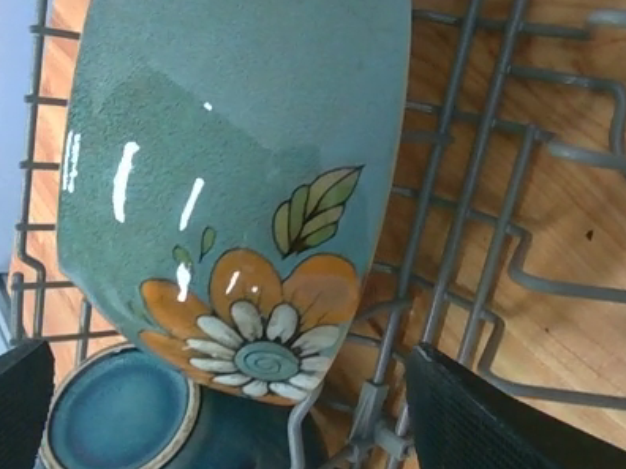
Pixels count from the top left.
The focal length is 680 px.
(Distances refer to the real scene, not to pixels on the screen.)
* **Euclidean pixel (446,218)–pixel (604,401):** 8 centimeters.
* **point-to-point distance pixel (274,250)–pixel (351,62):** 4 centimeters.
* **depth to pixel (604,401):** 19 centimeters.
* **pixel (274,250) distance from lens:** 15 centimeters.
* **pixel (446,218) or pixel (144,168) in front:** Pixel (144,168).
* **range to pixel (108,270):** 17 centimeters.
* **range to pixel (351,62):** 15 centimeters.
